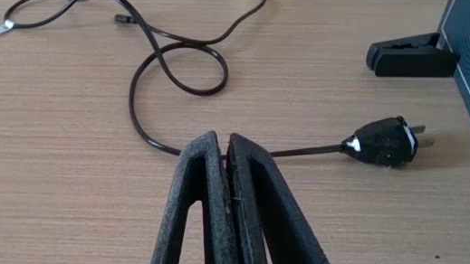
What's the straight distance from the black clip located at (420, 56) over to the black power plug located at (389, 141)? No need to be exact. about 0.10 metres
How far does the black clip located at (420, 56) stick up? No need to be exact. about 0.02 metres
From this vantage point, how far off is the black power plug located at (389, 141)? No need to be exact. about 0.34 metres
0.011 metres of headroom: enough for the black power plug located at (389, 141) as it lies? no
